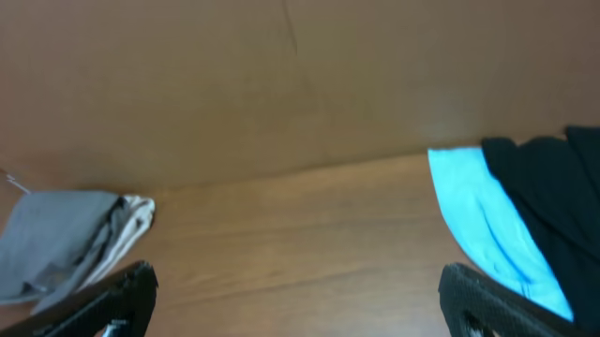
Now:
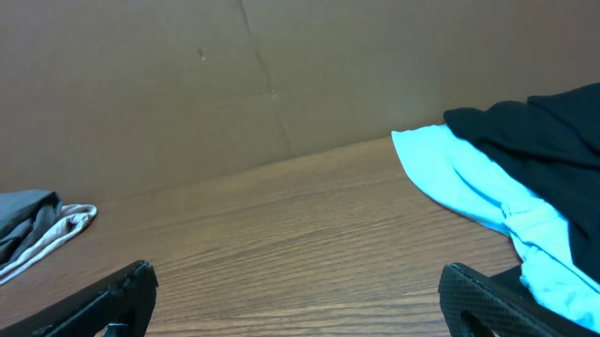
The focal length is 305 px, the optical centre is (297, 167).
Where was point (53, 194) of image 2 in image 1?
[120, 199]
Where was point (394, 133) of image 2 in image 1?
[430, 153]
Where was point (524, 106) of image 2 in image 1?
[562, 146]
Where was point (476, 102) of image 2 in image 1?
[516, 128]
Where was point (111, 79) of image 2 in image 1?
[159, 99]
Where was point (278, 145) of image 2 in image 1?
[319, 154]
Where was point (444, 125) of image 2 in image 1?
[480, 152]
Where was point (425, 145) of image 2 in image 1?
[460, 178]
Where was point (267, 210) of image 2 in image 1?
[317, 233]
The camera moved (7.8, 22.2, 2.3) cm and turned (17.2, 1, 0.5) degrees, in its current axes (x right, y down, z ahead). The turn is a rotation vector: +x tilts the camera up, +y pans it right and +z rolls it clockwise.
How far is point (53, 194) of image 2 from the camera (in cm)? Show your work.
In image 1: (120, 199)
Lens distortion: small
Corrected for the turn = (120, 199) rotated by (-17.2, -1, -0.5) degrees = (98, 300)
Shift in y = 300 − 194 = 106 px
Pixels from centre = 300 − 167 = 133 px
Depth = (focal length × move down − pixels from centre × move ahead) / shift = (305 × 22.2 − 133 × 2.3) / 106 = (6771 − 305.9) / 106 = 6465.1 / 106 = 61.0 cm
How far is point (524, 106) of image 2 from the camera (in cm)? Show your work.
In image 1: (562, 146)
Lens distortion: small
Corrected for the turn = (562, 146) rotated by (-17.2, -1, -0.5) degrees = (559, 236)
Shift in y = 236 − 106 = 130 px
Pixels from centre = 236 − 167 = 69 px
Depth = (focal length × move down − pixels from centre × move ahead) / shift = (305 × 22.2 − 69 × 2.3) / 130 = (6771 − 158.7) / 130 = 6612.3 / 130 = 50.9 cm
